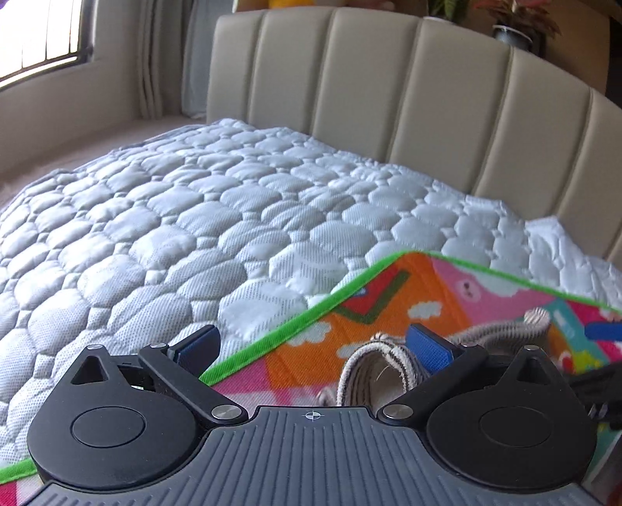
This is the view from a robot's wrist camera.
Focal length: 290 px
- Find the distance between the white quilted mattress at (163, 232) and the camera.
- 30 centimeters
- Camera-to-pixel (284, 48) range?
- 54 centimeters
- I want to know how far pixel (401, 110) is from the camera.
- 50 centimeters
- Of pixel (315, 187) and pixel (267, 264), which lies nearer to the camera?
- Pixel (267, 264)
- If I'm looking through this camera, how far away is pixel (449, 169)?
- 51 centimeters
